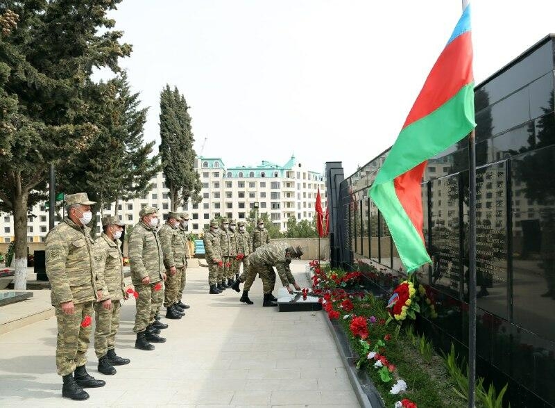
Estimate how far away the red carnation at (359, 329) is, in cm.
627.7
